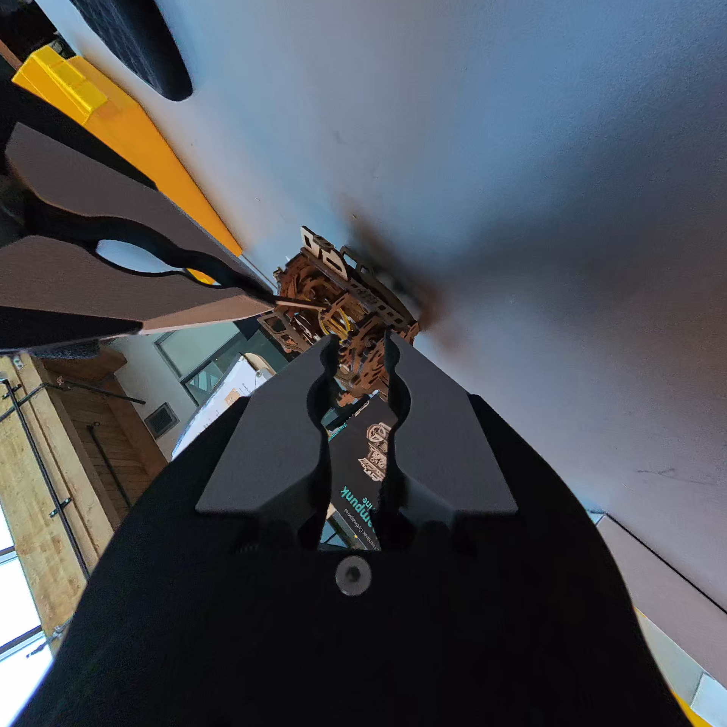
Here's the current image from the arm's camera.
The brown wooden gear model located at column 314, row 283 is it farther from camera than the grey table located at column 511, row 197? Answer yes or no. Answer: Yes.
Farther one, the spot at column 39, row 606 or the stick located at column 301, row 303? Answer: The spot at column 39, row 606.
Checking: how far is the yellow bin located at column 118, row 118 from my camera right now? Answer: 36.6 cm.
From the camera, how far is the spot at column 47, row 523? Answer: 326.7 cm.
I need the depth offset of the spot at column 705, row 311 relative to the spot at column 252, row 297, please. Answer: -7.8 cm.
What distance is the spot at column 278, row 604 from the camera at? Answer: 4.7 cm.
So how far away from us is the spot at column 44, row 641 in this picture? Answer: 285.2 cm.
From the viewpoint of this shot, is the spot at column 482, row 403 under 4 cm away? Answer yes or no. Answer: No.
